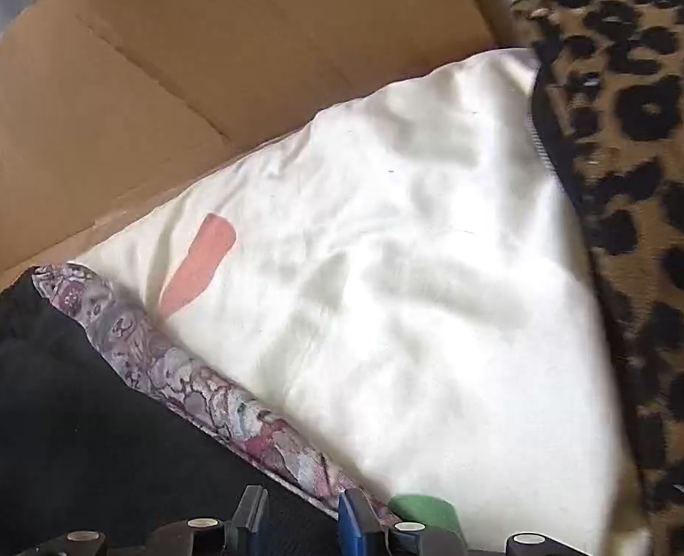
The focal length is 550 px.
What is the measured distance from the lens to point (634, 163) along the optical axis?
13.0cm

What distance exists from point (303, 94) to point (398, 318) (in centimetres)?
22.4

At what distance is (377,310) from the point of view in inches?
9.32

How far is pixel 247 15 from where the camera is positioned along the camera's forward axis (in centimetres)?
32.9

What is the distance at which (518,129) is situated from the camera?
0.250m

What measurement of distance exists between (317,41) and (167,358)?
0.734 ft

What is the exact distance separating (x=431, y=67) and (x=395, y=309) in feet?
0.652

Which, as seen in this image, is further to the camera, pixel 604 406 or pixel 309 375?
pixel 309 375

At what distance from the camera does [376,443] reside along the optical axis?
0.200 meters

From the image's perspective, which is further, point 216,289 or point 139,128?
point 139,128

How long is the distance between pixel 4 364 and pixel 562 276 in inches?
13.57

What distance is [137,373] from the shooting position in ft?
0.951

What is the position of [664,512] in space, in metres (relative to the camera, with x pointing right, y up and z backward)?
(0.083, -0.055, -0.113)

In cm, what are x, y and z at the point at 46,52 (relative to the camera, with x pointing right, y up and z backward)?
(-22.8, 19.0, -37.0)

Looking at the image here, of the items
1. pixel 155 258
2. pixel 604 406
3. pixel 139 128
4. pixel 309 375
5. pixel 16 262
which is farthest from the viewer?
pixel 16 262

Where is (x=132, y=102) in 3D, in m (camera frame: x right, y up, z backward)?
(-0.163, 0.146, -0.407)

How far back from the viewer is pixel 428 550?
0.266 feet

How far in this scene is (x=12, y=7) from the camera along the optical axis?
416 millimetres

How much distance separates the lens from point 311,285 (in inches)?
10.65

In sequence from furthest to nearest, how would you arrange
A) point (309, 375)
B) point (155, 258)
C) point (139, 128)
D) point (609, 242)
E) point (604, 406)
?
point (139, 128) > point (155, 258) > point (309, 375) > point (604, 406) > point (609, 242)

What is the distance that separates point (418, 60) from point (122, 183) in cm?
29.9

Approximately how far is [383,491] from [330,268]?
119 millimetres
